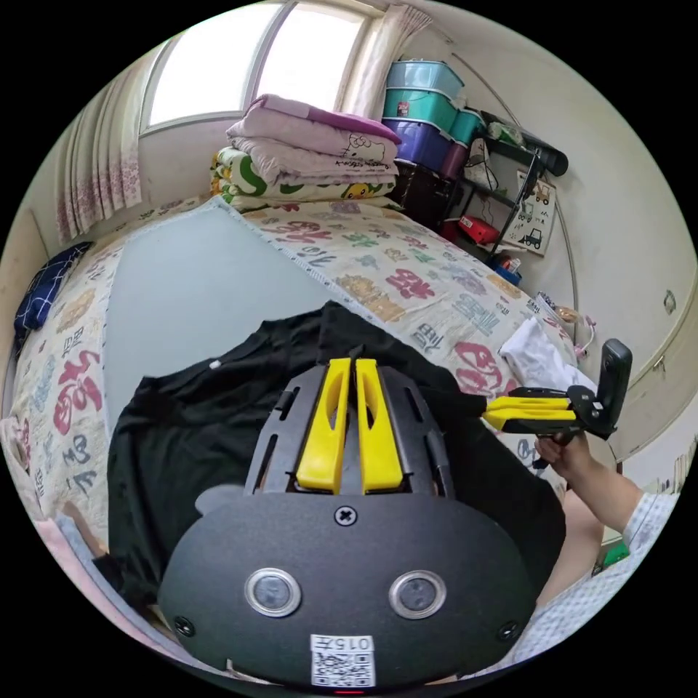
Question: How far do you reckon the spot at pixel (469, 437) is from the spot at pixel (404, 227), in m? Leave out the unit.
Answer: 1.151

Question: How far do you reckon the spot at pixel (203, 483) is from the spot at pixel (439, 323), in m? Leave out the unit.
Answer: 0.608

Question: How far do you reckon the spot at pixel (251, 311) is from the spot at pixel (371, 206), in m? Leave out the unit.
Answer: 1.151

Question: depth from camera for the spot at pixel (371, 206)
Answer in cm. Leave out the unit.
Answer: 109.0

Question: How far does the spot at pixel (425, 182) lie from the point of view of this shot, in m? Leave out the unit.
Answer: 1.320

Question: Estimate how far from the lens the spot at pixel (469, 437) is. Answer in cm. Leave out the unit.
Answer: 31.9

